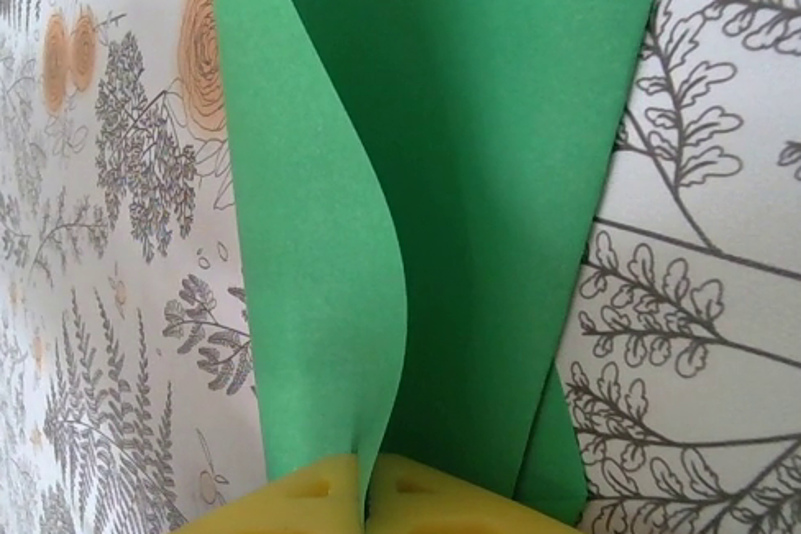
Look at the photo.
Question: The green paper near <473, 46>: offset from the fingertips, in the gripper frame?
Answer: Right 0.014 m, up 0.060 m, forward 0.013 m

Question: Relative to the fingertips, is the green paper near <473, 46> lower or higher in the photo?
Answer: Higher

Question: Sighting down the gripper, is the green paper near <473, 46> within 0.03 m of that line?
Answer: No

